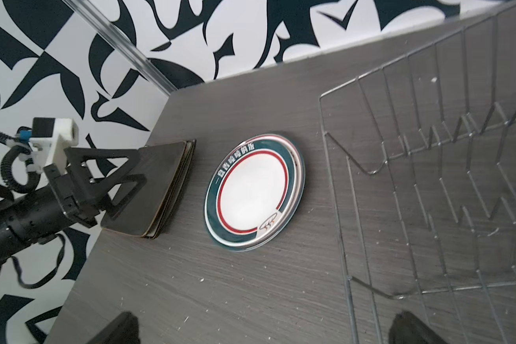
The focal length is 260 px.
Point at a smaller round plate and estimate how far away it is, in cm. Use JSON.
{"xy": [256, 184], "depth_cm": 45.5}
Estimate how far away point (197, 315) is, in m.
0.41
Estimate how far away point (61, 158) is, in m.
0.34
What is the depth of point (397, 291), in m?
0.28
